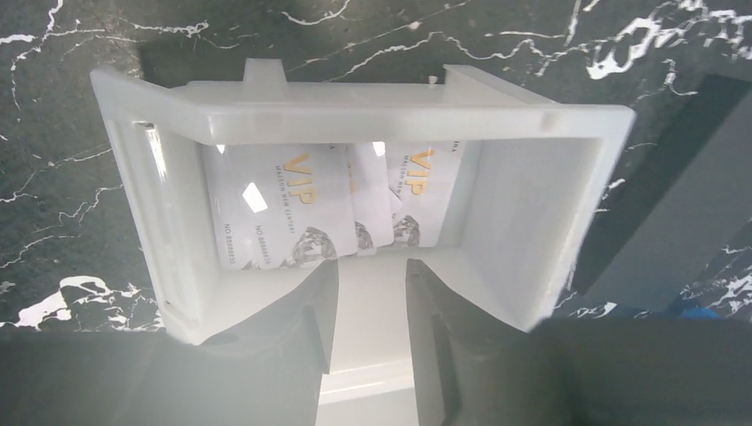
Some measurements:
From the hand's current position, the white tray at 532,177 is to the right.
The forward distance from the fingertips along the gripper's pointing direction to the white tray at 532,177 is 4.2 centimeters.
